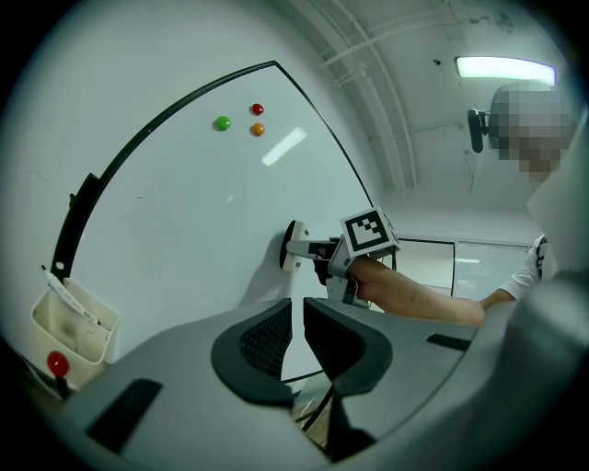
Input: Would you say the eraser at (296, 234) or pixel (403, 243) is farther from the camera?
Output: Pixel (403, 243)
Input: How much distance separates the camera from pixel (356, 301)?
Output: Approximately 203 millimeters
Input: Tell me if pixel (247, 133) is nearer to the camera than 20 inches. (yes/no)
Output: Yes
